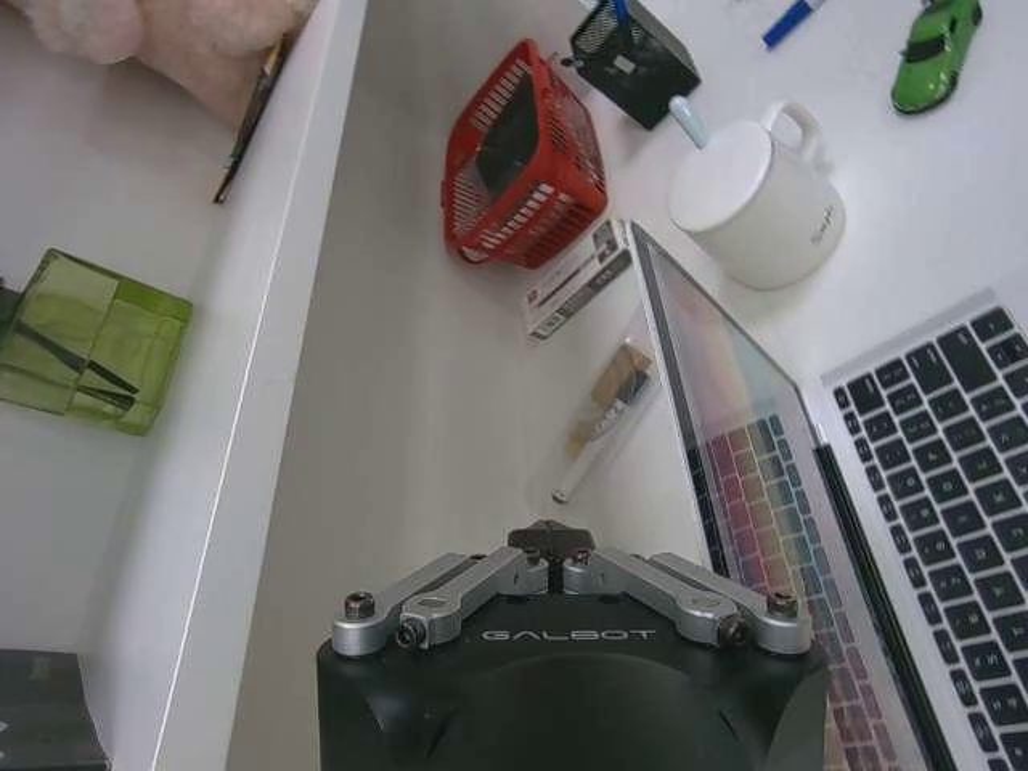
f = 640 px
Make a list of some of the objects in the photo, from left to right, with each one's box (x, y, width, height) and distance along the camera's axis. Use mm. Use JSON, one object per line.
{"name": "green transparent pen holder", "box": [0, 249, 193, 186], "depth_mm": 389}
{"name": "red plastic basket", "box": [442, 40, 165, 228], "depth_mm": 593}
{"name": "small white box", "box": [522, 218, 109, 123], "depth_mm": 610}
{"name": "clear plastic package", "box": [528, 308, 132, 206], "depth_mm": 525}
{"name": "black mesh pen holder", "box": [565, 0, 135, 128], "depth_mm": 566}
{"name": "white mug", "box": [670, 103, 175, 186], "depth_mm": 377}
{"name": "green toy car", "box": [891, 0, 92, 114], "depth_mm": 389}

